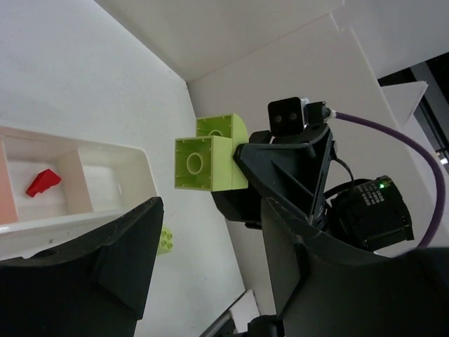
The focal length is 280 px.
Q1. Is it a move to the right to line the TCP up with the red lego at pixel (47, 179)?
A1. no

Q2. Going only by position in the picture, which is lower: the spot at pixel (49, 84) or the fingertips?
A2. the fingertips

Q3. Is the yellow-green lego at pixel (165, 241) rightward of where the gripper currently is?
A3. no

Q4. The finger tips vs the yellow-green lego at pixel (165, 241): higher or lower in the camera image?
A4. higher

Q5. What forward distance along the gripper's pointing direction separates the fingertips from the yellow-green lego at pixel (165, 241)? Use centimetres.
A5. 10.8 cm

